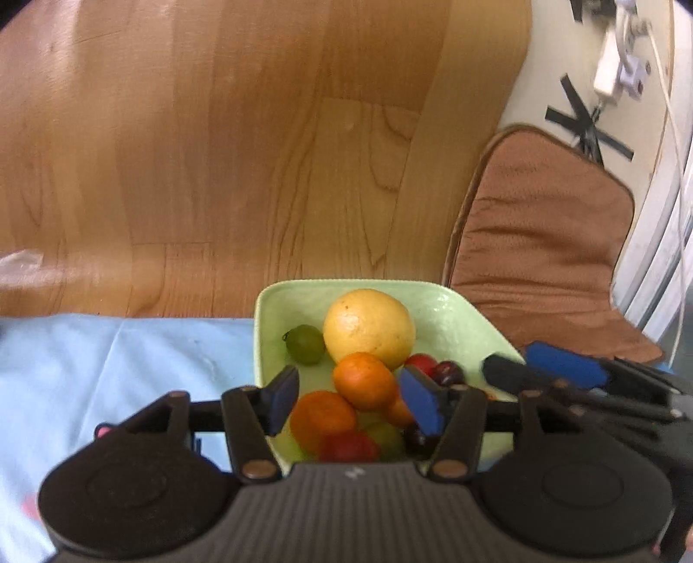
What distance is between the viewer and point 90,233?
0.24m

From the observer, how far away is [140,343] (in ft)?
0.73

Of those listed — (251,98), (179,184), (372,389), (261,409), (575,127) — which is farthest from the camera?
(575,127)

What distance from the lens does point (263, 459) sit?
2.48 inches

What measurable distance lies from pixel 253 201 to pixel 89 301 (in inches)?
7.92

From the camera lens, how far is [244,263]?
1.006 feet

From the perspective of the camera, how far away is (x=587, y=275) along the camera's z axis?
1.361 ft

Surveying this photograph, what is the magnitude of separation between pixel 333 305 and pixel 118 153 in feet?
0.78

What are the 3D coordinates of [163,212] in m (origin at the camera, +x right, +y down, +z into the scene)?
(-0.177, -0.079, 0.256)

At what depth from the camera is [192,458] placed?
2.27 inches

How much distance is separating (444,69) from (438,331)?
0.24 meters

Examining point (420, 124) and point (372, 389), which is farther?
point (420, 124)

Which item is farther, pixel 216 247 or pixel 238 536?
pixel 216 247

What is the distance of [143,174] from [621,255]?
0.73 metres

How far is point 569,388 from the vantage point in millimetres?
117

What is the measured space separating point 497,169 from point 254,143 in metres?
0.24

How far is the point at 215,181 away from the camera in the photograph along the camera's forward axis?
0.25 metres

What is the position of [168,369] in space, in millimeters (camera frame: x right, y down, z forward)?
(-140, 55, 210)

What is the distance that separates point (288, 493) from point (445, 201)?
322mm

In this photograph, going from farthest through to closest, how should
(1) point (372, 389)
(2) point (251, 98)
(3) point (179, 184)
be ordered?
(3) point (179, 184)
(2) point (251, 98)
(1) point (372, 389)

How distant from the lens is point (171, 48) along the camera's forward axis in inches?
6.50

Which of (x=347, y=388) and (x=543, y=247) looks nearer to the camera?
(x=347, y=388)

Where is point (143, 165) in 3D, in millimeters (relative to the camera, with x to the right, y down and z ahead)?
(-185, -116, 222)
